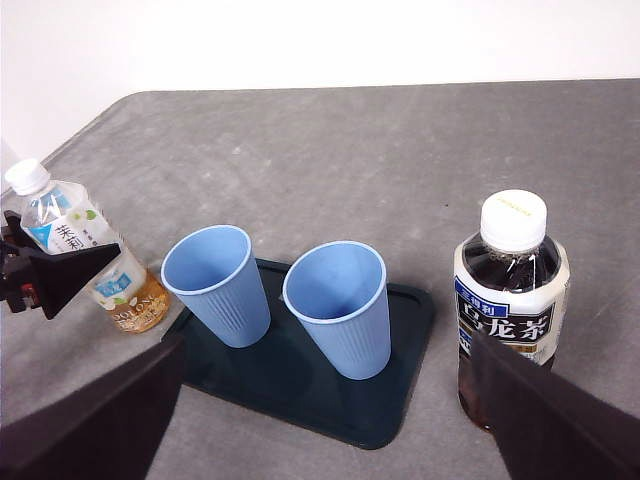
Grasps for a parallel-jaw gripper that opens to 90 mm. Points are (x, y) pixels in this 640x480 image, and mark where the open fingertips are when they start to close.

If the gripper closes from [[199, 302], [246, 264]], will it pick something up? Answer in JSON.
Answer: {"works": false, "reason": "too_narrow"}

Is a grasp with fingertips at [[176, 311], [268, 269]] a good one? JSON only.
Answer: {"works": true}

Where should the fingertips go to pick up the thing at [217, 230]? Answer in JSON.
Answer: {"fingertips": [[176, 307], [255, 248]]}

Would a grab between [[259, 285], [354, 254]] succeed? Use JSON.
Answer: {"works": false, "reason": "slips"}

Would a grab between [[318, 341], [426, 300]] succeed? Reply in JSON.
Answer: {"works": false, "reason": "finger_hits_object"}

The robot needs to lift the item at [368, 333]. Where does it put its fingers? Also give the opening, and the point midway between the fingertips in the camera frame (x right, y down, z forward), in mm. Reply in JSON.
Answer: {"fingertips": [[287, 317], [392, 282]], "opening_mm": 90, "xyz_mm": [10, 50, 368]}

